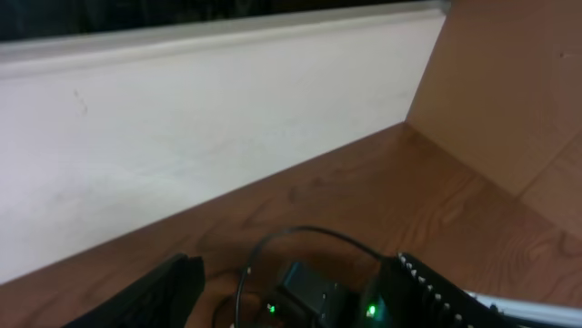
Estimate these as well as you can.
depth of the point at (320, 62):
64.0 centimeters
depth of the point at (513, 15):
69.1 centimeters
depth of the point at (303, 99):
67.7 centimeters
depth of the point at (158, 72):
45.1 centimeters
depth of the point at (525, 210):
79.3 centimeters
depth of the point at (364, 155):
88.9 centimeters
